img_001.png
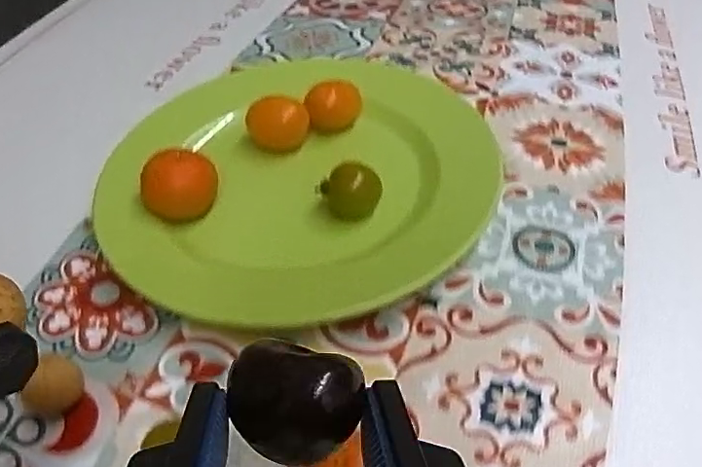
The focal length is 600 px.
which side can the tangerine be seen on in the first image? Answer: left
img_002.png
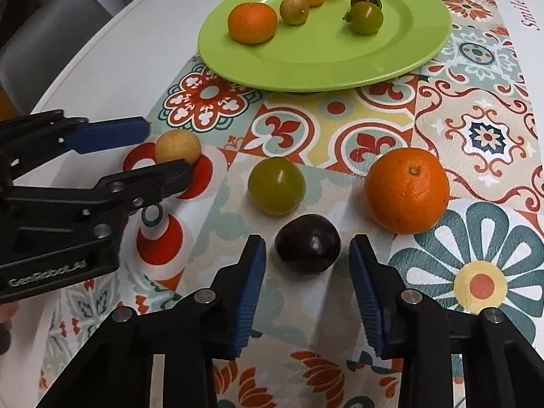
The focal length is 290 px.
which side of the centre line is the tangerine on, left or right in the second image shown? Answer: right
